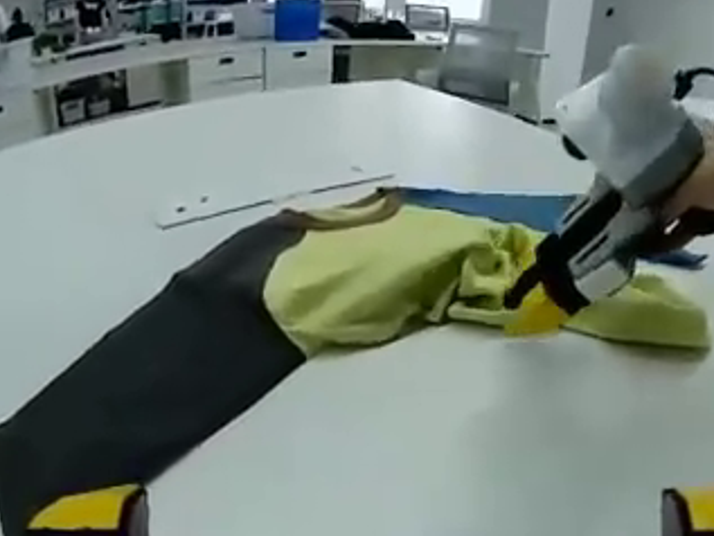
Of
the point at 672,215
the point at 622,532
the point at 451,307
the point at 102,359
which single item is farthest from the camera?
the point at 451,307

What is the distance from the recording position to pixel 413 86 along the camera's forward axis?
3.832ft

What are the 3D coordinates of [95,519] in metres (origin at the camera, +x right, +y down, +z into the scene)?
(-0.055, 0.050, 0.077)

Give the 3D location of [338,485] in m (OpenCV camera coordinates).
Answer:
(-0.011, 0.110, 0.226)

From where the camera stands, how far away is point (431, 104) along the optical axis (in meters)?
0.98

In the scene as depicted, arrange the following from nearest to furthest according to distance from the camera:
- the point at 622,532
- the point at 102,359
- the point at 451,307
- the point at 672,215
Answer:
the point at 622,532
the point at 672,215
the point at 102,359
the point at 451,307

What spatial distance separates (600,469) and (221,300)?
28.5cm

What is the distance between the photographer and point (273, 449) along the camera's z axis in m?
0.24

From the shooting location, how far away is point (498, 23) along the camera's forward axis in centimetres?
400.7

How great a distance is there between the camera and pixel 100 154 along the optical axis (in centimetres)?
69.4

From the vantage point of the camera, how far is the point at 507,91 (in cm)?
257.9

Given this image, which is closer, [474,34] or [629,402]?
[629,402]

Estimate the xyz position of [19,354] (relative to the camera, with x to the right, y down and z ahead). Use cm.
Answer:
(-26.2, 6.1, 29.4)

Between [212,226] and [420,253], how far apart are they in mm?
211

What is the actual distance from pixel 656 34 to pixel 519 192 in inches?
188.68

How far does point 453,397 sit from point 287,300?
0.14 meters

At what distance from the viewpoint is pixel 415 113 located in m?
0.90

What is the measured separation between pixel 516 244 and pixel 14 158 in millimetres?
889

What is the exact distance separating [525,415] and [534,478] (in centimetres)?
4.7

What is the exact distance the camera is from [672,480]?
0.697 ft

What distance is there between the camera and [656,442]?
0.24 meters

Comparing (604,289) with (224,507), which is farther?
(604,289)
